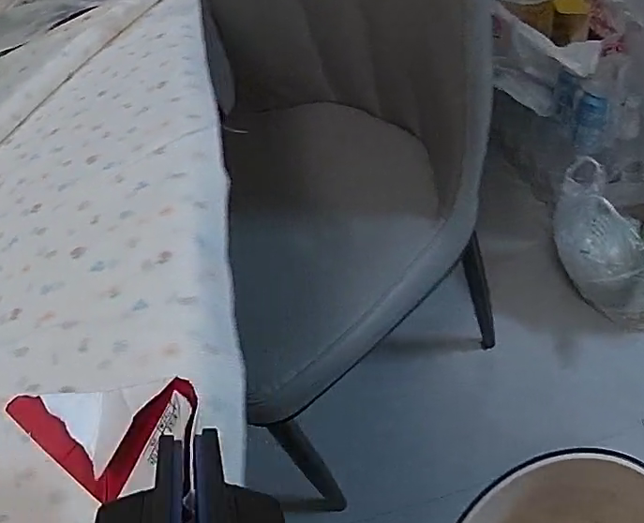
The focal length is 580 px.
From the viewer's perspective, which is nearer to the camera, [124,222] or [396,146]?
[124,222]

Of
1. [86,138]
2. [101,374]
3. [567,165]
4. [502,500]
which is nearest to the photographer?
[101,374]

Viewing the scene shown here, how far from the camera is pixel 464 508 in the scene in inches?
32.47

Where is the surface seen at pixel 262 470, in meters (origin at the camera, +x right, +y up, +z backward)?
(-0.092, -0.356, -0.941)

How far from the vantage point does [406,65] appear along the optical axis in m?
0.641

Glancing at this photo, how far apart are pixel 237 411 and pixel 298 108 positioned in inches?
26.00

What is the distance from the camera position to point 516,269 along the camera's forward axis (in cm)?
107.4

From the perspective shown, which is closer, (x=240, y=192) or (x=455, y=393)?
(x=240, y=192)

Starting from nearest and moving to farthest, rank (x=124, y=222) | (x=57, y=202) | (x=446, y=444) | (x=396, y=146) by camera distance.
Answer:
(x=124, y=222) < (x=57, y=202) < (x=396, y=146) < (x=446, y=444)

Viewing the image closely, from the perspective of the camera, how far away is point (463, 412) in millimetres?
924

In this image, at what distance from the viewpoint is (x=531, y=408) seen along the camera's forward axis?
2.946 ft

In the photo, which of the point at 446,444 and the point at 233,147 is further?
the point at 446,444

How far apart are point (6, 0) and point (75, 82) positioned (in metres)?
0.122

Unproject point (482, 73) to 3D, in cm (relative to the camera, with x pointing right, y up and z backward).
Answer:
(15.6, 17.2, -50.5)

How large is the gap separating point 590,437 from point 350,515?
16.29 inches

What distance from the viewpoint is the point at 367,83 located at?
753 millimetres

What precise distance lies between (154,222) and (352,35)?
0.528m

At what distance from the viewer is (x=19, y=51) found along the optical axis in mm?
517

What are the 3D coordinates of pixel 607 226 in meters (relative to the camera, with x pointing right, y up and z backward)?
(0.466, 0.061, -0.847)

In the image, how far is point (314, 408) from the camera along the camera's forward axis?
99.3 cm

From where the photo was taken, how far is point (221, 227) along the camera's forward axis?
0.964 feet

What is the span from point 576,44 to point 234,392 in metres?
0.914

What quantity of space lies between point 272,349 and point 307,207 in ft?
0.626
